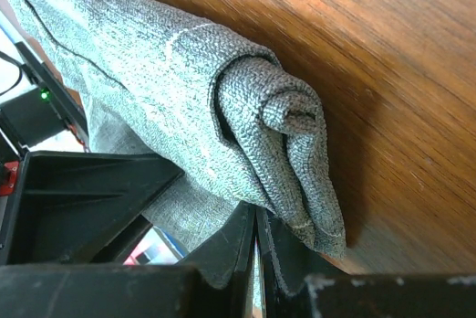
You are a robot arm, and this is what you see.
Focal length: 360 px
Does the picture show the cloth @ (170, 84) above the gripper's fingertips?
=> yes
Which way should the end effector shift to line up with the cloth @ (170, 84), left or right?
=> left
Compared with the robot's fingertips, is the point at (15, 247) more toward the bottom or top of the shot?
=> bottom
